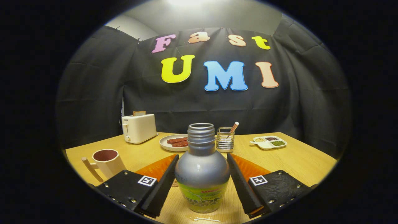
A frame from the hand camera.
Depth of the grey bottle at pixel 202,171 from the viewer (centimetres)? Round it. 9 centimeters
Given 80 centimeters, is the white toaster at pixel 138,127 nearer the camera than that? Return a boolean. true
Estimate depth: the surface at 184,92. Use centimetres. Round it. 76 centimeters
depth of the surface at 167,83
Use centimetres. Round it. 78 centimeters
